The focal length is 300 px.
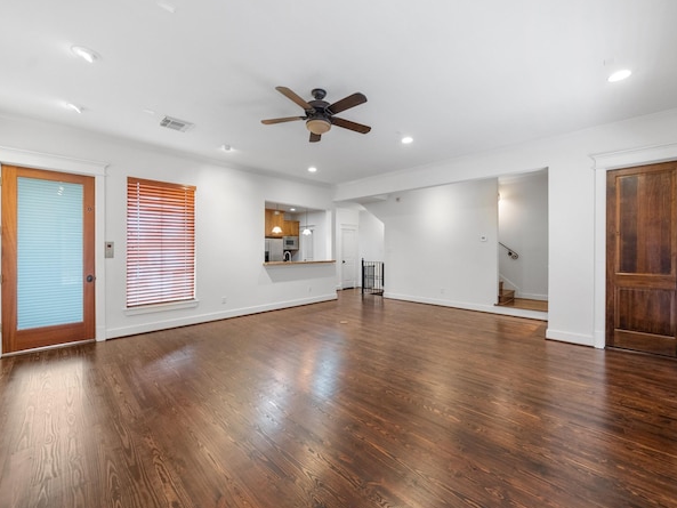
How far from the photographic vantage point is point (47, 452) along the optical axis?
1.91 m

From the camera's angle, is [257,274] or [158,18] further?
[257,274]

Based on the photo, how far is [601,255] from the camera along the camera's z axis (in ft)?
12.9

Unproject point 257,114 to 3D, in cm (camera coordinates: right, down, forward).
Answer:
(-95, -163, 353)

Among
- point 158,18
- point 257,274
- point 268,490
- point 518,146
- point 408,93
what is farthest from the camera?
point 257,274

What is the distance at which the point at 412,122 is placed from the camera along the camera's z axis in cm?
373

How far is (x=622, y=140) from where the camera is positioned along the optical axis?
12.3 ft

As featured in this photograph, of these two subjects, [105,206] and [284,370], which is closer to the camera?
[284,370]

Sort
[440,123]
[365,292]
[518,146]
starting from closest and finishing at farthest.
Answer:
1. [440,123]
2. [518,146]
3. [365,292]

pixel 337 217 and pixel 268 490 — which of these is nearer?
pixel 268 490

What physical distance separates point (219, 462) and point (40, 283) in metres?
3.81

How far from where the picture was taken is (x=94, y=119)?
370 centimetres

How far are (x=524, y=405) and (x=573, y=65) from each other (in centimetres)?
293

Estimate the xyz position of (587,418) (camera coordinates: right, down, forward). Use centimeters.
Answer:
(191, 127, 225)

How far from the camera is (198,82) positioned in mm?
2865

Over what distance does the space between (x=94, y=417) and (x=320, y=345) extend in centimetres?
241

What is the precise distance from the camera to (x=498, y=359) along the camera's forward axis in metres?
3.52

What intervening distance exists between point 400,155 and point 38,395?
17.4 ft

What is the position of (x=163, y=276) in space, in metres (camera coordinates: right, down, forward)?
(-2.87, 0.38, 4.90)

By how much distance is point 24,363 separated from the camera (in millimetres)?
3412

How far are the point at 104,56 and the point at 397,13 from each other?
237 cm

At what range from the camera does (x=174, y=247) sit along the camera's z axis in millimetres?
5017

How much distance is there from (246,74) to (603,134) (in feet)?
14.5
